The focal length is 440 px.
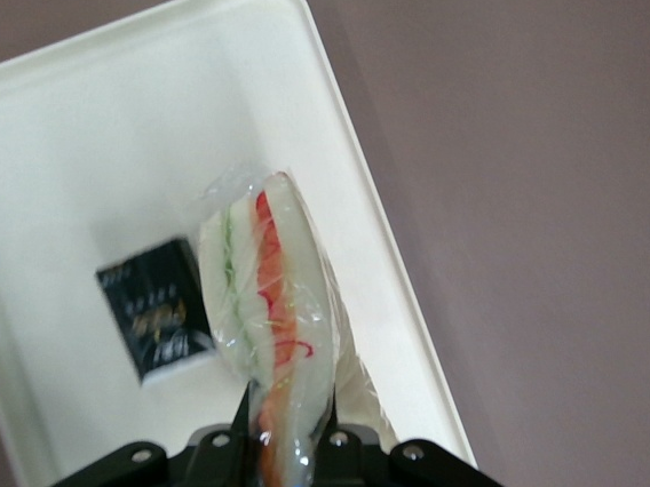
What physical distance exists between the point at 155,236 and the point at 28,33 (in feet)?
0.528

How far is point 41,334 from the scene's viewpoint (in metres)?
0.283

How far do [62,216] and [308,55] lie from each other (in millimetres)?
193

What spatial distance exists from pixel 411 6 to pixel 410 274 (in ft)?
0.583

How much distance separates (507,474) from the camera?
28.0 centimetres

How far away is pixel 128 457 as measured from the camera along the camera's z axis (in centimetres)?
9.9

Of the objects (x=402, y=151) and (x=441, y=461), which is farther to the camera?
(x=402, y=151)

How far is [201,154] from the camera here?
0.287m

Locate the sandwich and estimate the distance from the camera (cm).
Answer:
[269,285], 13.8 cm

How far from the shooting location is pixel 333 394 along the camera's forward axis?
126mm

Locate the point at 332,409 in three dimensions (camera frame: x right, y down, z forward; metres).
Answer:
(0.002, 0.047, 0.124)

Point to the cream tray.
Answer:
(88,148)

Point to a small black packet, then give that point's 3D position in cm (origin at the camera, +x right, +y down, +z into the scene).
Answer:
(158, 308), at (-9.7, 3.8, 25.5)

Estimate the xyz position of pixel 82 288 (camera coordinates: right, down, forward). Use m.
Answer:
(-0.158, 0.029, 0.284)

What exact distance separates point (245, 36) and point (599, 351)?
1.016 ft

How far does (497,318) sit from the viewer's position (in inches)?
11.19

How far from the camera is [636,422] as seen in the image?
28.2cm

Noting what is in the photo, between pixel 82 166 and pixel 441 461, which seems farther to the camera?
pixel 82 166

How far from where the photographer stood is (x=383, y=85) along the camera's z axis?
290mm

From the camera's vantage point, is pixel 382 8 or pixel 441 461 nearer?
pixel 441 461
